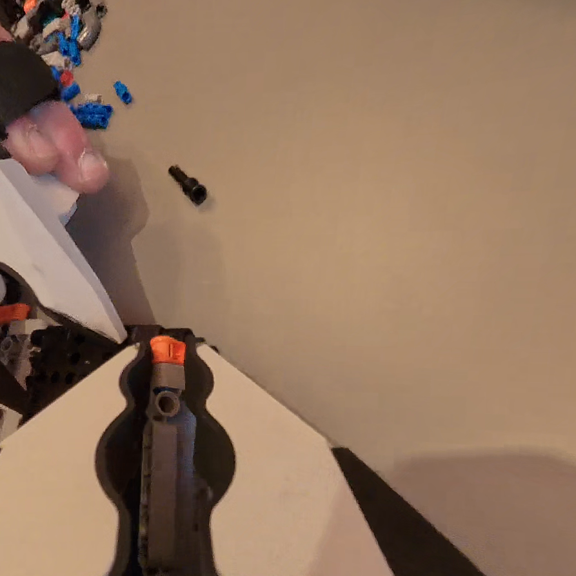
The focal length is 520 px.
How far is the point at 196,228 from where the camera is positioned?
209mm

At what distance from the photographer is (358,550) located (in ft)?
0.239

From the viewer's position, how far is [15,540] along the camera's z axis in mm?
62

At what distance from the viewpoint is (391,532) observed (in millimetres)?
77

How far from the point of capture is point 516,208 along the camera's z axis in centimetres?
16.3

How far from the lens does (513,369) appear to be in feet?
0.470

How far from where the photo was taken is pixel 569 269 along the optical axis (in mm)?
150

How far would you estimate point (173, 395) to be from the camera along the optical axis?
137 mm
